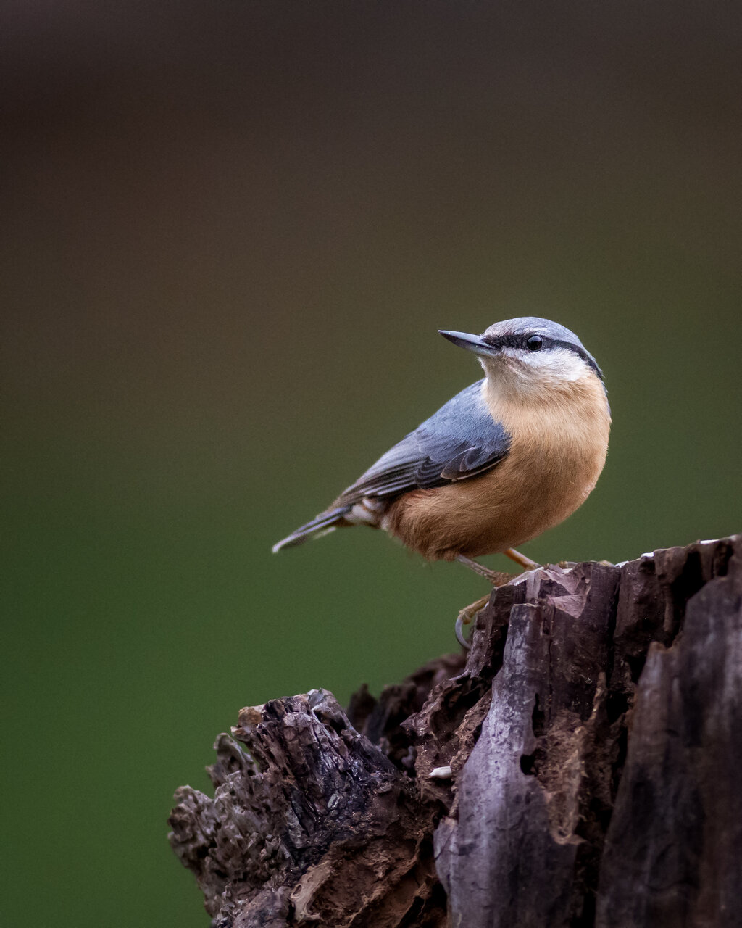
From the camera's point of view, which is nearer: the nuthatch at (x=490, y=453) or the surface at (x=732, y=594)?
surface at (x=732, y=594)
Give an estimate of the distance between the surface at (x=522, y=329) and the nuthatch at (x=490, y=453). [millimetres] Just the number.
38
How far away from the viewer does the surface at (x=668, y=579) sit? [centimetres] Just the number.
28.7
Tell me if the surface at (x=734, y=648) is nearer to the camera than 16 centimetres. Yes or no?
no
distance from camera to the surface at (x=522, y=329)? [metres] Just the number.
0.395
